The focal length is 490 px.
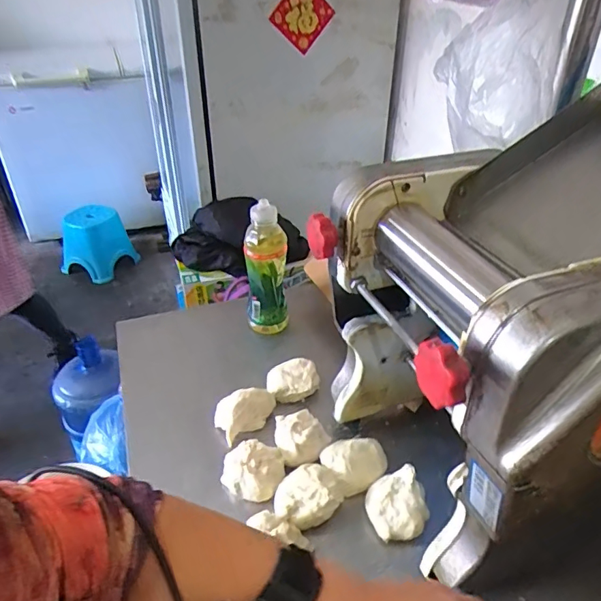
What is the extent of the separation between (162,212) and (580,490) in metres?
2.341

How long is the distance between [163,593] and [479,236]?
0.443 m

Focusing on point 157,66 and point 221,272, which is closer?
point 221,272

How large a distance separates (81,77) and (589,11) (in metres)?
2.014

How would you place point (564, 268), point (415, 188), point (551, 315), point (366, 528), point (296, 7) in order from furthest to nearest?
point (296, 7) > point (366, 528) > point (415, 188) > point (564, 268) > point (551, 315)

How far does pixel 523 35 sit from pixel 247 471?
56.6 cm

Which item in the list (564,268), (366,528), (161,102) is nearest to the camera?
(564,268)

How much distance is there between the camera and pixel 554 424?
318mm

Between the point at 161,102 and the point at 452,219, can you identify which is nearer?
the point at 452,219

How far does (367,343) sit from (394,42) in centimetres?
107.9

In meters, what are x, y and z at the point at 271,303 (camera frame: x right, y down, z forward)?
(-0.049, 0.005, 0.839)

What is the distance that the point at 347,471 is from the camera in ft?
1.925

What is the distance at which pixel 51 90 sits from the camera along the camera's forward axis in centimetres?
180.4

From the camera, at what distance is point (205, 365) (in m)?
0.891

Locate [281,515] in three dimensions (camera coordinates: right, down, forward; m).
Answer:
(-0.022, 0.240, 0.553)

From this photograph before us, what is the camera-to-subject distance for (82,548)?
0.284 metres

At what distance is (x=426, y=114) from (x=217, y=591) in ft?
4.564

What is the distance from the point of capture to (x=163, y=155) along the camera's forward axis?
2.517m

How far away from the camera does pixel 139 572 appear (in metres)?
0.315

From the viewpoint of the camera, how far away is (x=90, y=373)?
1.339 metres

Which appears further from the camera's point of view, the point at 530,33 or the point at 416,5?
the point at 416,5

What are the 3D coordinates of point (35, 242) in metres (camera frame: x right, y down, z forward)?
(-1.341, -0.291, 2.499)

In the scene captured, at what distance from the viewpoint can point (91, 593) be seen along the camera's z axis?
0.283m
